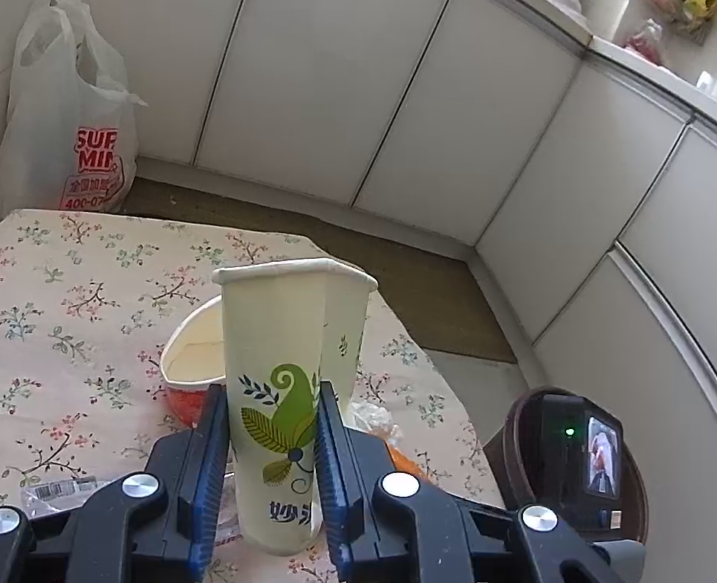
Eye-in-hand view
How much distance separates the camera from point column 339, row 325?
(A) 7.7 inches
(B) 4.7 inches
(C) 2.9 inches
(B)
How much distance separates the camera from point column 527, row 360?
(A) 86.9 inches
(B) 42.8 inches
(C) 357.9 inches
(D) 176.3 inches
(B)
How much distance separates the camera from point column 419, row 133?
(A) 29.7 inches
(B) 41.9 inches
(B)
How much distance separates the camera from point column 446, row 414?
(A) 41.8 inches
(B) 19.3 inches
(B)
